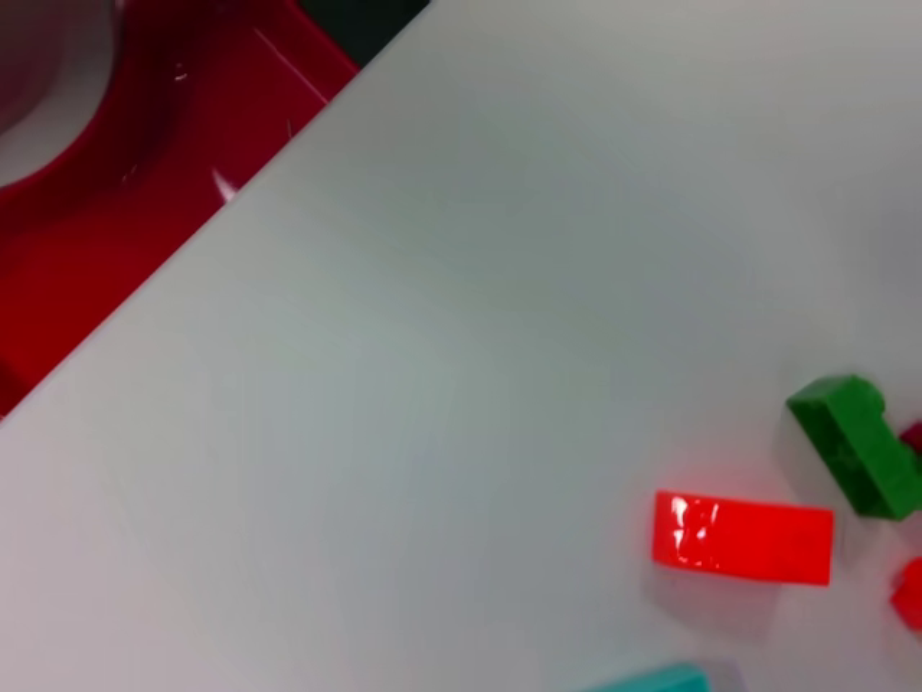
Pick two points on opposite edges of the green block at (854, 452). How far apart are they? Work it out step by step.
Physical size ≈ 1.7 cm
Opposite edges: (829, 469), (891, 429)
Apparent size = sqrt((891 - 829)^2 + (469 - 429)^2) = 74 px
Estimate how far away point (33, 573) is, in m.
0.172
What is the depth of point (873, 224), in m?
0.202
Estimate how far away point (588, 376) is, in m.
0.190
